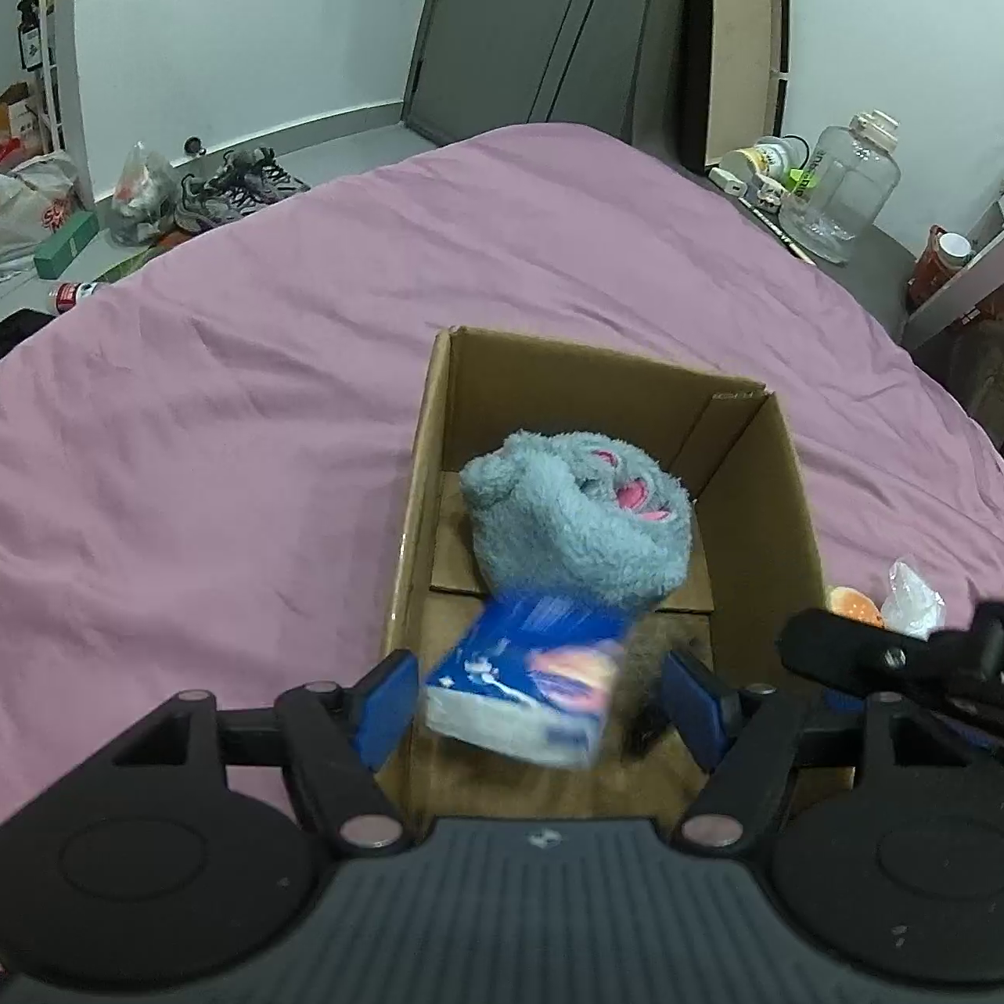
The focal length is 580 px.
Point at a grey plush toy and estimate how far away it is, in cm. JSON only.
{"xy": [577, 513], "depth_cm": 22.3}
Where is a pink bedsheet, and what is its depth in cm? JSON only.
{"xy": [163, 503], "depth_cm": 25.5}
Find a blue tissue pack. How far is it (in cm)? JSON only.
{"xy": [524, 686], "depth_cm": 19.1}
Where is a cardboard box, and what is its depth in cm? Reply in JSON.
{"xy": [715, 429], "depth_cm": 27.3}
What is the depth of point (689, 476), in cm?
30.2
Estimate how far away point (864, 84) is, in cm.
68.1
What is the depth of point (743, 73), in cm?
66.2
